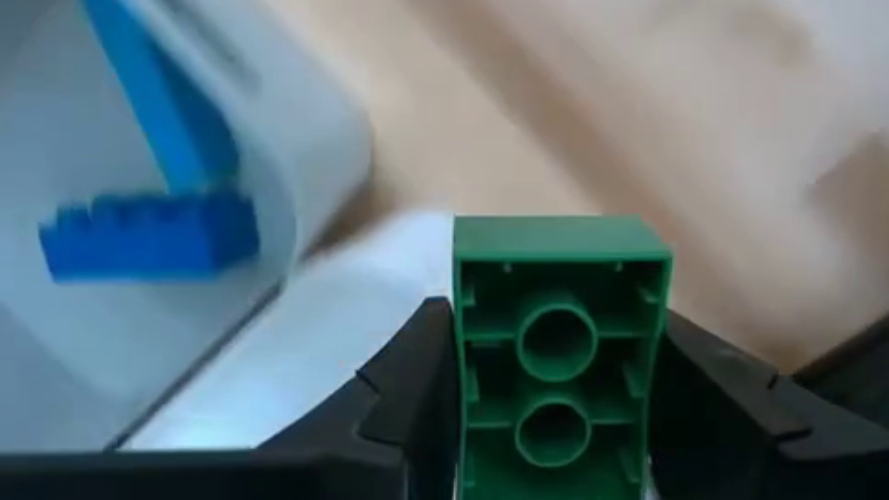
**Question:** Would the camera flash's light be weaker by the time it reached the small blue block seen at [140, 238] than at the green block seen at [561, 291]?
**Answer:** Yes.

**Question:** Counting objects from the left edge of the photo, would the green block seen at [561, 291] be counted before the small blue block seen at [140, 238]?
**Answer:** No.

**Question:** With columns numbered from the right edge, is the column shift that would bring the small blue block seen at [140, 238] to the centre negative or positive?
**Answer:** Negative.

